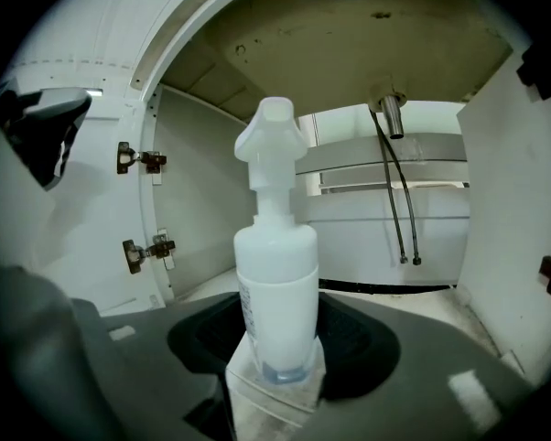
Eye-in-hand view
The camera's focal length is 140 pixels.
i need the depth for the white pump bottle at pixel x=275, y=263
(A) 2.8 centimetres (B) 6.1 centimetres (C) 1.3 centimetres (D) 13.3 centimetres
-> (B)
How much distance separates the camera from the spot at pixel x=220, y=177?
(A) 153.8 centimetres (B) 39.3 centimetres (C) 77.7 centimetres
-> (B)
How far is the spot at pixel x=202, y=261 from where the picture was taken?
(A) 17.7 centimetres (B) 62.8 centimetres (C) 9.4 centimetres (D) 33.3 centimetres
-> (D)
Judge whether the spot at pixel x=271, y=328 lies more than 16 centimetres away from the camera.
(A) Yes (B) No
-> (B)
Distance from camera to the spot at pixel x=317, y=175: does it exceed 20 centimetres?
(A) No (B) Yes
-> (B)
